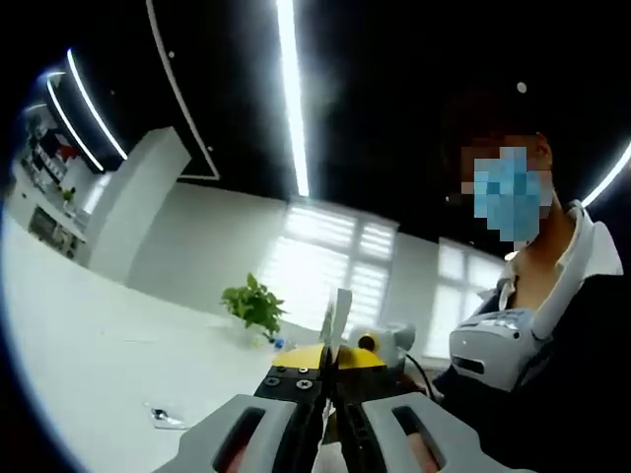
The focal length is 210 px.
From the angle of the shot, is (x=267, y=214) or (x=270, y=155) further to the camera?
(x=267, y=214)

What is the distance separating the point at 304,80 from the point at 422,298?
9.684 feet

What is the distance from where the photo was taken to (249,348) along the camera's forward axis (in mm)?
907

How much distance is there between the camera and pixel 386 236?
2.940 m

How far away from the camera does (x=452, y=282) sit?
8.654 ft

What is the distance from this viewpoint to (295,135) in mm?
1828

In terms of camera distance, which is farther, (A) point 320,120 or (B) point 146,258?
(B) point 146,258

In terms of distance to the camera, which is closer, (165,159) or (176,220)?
(165,159)

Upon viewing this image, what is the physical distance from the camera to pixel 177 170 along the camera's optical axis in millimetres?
2316

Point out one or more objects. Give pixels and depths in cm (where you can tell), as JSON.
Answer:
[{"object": "white table", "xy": [108, 366]}, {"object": "person", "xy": [552, 324]}, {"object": "small wrapper", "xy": [166, 419]}, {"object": "potted plant", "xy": [253, 304], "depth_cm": 101.7}]

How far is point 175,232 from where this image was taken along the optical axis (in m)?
2.756

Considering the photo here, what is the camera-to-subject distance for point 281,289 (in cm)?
258.9

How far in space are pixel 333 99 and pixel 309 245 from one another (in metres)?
1.879

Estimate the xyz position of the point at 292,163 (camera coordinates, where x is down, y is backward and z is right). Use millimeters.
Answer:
(-1150, -2596, -438)

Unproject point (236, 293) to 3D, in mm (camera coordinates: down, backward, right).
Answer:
(245, -1083, -500)

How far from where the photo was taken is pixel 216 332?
0.917m

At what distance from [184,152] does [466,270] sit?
181.68 inches

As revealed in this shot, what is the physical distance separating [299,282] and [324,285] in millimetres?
329
